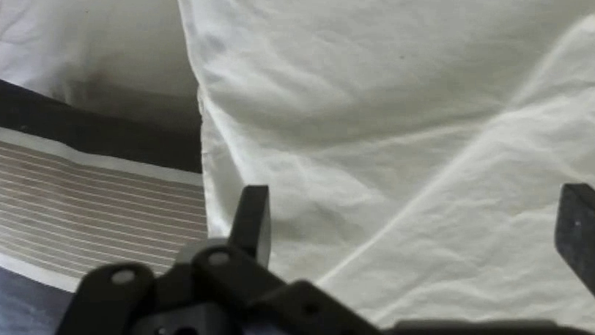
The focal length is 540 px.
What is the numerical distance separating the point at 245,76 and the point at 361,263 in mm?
118

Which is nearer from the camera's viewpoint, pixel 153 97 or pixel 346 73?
pixel 346 73

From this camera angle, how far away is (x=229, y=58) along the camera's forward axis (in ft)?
0.86

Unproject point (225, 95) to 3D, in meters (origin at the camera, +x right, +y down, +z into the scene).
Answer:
(-0.036, -0.036, 0.271)

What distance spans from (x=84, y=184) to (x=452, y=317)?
0.26 meters

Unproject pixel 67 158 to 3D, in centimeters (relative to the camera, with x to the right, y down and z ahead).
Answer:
(-16.0, -0.7, 38.0)

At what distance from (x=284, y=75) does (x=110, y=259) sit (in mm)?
202

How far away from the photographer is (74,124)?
0.40 m

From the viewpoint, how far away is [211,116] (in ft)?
0.93

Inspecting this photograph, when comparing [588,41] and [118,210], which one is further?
[118,210]

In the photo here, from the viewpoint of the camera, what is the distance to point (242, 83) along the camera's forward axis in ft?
0.87

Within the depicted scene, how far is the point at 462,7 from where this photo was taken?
9.38 inches

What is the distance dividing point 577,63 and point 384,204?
0.381ft

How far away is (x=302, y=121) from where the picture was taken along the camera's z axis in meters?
0.27

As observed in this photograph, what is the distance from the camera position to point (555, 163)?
10.74 inches

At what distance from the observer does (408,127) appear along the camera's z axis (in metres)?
0.26

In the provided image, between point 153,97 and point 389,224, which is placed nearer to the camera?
point 389,224

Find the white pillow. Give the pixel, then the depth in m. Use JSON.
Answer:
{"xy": [393, 50], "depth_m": 0.249}

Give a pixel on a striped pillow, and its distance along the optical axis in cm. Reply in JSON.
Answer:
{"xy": [56, 197], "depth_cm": 37.7}
